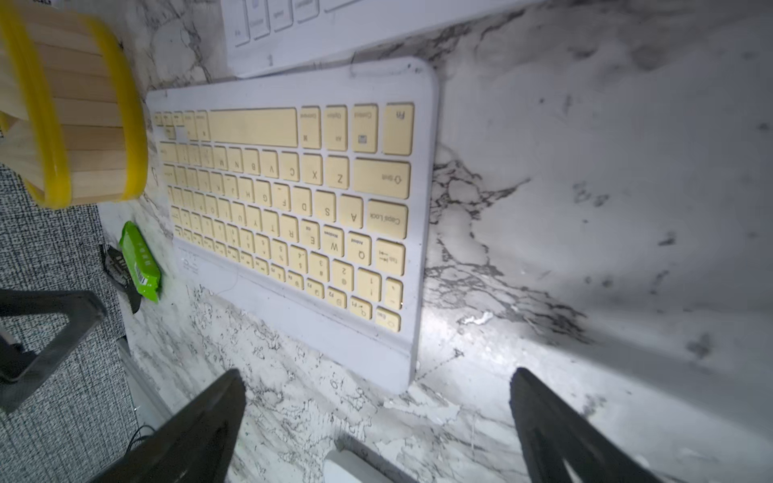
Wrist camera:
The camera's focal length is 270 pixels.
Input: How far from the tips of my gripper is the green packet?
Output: 33.2 cm
